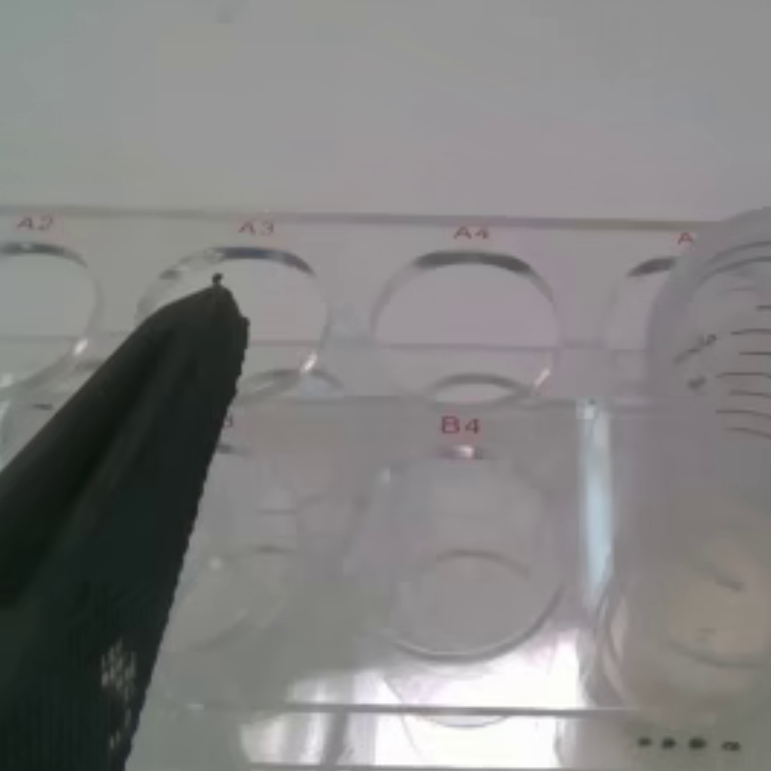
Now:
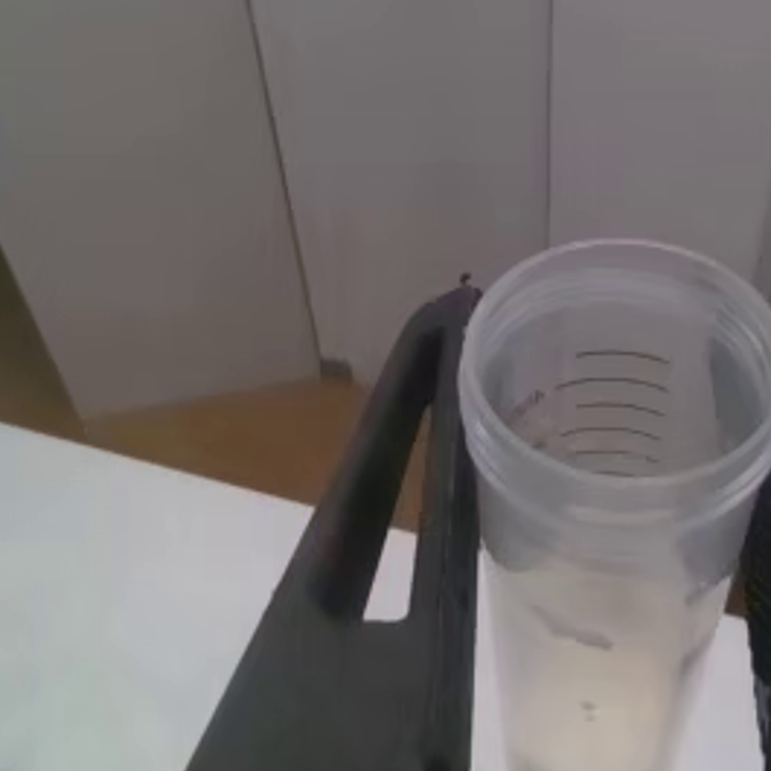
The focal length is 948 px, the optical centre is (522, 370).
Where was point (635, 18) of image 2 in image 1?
out of view
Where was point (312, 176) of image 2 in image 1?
out of view
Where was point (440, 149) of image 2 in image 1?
out of view
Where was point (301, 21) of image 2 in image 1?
out of view
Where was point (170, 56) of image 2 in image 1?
out of view
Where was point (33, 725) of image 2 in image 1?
out of view
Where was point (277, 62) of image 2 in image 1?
out of view
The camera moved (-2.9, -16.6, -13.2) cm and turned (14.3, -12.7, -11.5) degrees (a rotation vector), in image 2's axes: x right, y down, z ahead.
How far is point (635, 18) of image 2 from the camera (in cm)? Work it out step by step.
Match in image 1: out of view, so can't triangulate
Depth ≈ 90.2 cm
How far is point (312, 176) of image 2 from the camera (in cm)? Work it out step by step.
Match in image 1: out of view, so can't triangulate
Depth ≈ 131.3 cm
